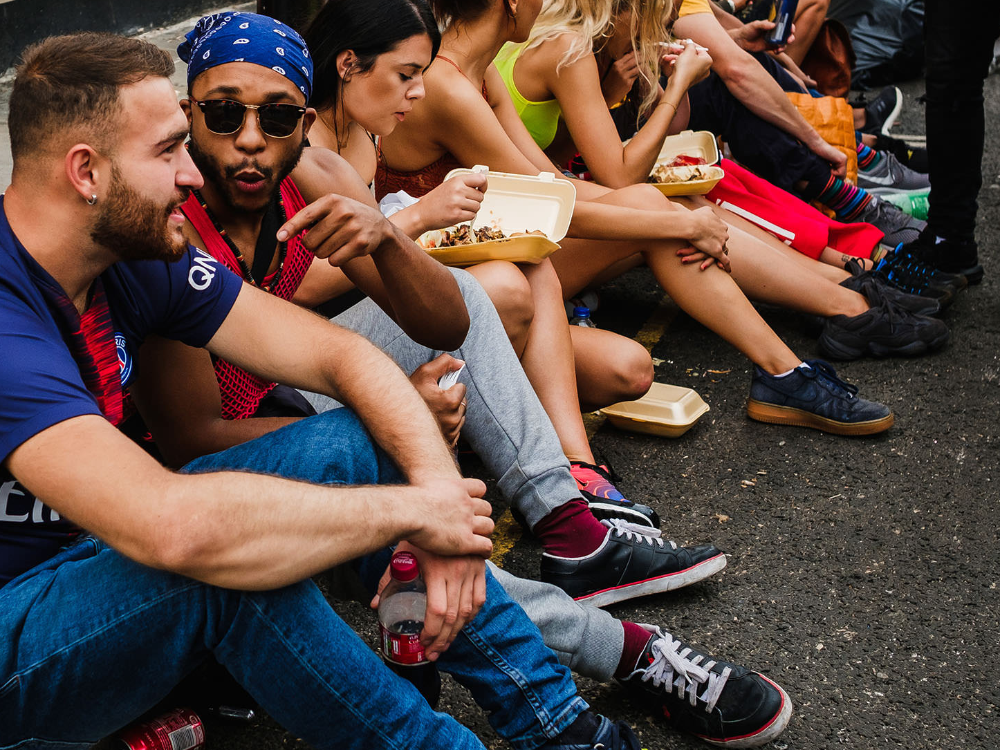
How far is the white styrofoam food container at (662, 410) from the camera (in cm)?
411.7
